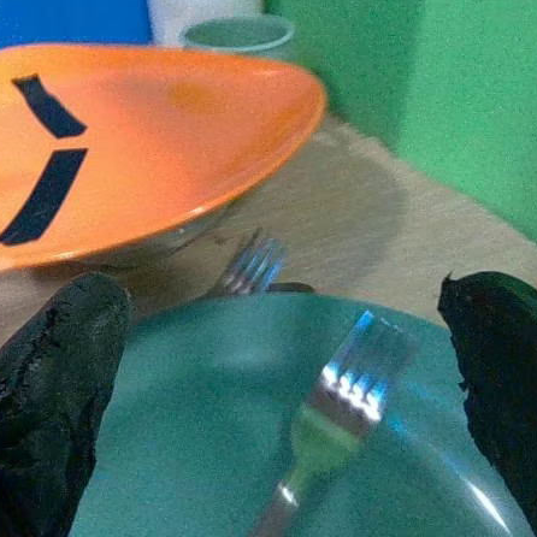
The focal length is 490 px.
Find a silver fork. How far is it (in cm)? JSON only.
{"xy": [342, 409], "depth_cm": 17.5}
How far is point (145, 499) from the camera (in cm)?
16.2
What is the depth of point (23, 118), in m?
0.274
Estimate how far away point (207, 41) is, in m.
0.363
